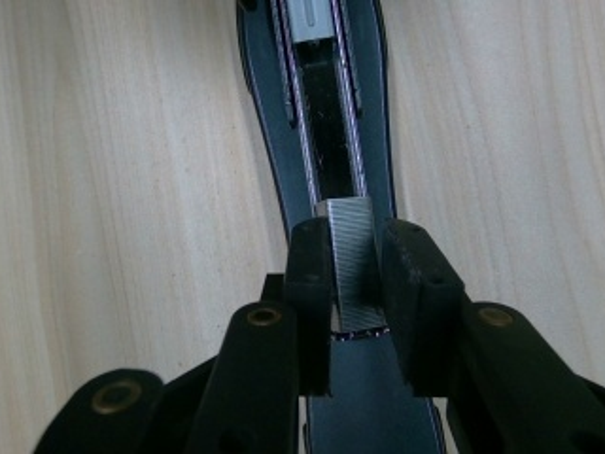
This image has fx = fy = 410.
The magazine channel @ [320, 104] has a depth from the camera of 0.105 m.
The camera's distance to pixel [437, 31] comes out to 0.157 m.
From the magazine channel @ [320, 104] to pixel [435, 67] it is 0.076 m.
The distance between the lens and pixel [33, 91] is 0.170 m.
In this image, the depth of pixel [407, 318] is roughly 0.077 m.
From the viewpoint of this photo, pixel [435, 67] is 0.157 m away.
The distance from the camera to pixel [416, 379] is 0.077 m.
